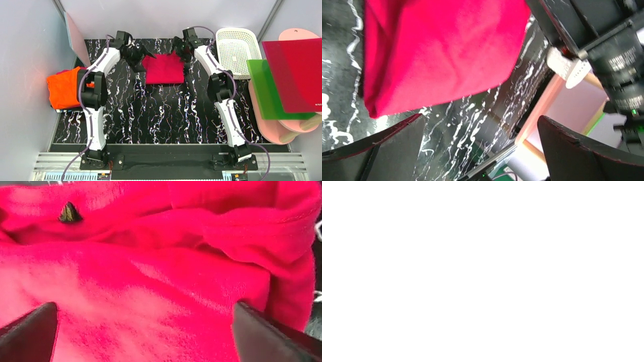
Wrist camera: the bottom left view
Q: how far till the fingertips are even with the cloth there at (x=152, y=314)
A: Roughly 0.5 cm ahead of the tips.
